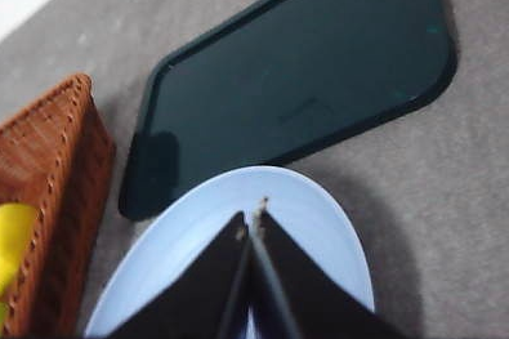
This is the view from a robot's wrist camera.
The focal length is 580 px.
Prompt: How far does the camera sit from the plate at pixel 312,219? (Unit: inches)
Response: Maybe 11 inches.

Prompt: How far is the plate at pixel 312,219 laterally from where the fingertips are? (Unit: inches)
Response: My estimate is 1 inch to the right.

